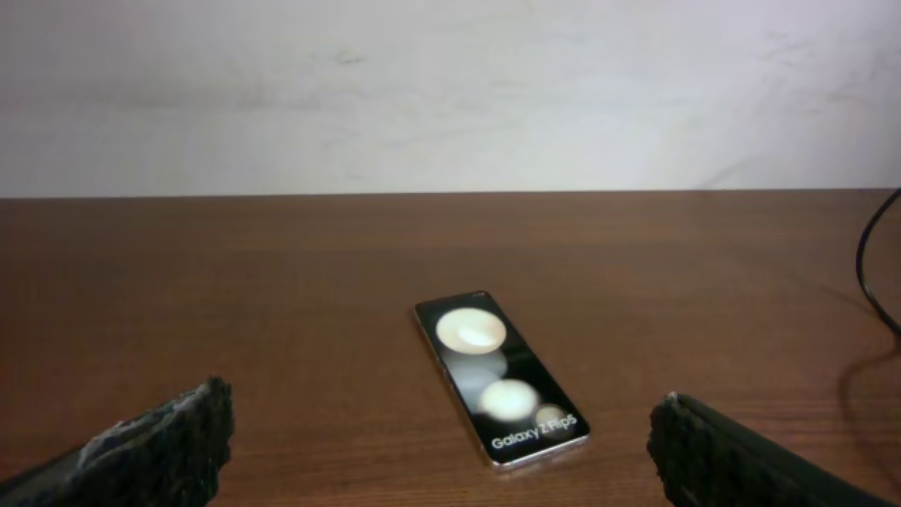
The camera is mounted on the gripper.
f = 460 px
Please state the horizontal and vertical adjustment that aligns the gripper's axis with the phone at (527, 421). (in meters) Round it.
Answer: right 0.05, then down 0.16
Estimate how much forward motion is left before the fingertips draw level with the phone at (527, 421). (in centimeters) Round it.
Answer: 15
